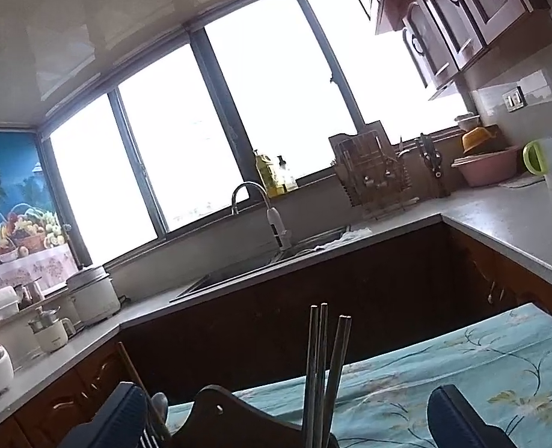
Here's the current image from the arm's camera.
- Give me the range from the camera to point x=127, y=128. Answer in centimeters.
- 218.2 centimeters.
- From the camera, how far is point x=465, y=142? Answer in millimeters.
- 1548 millimeters.
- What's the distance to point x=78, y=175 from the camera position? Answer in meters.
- 2.287 meters.
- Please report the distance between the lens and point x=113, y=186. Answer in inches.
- 88.6 inches.
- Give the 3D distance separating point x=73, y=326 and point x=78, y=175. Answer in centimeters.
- 107.7 centimeters.
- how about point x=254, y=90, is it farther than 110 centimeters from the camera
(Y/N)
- Y.
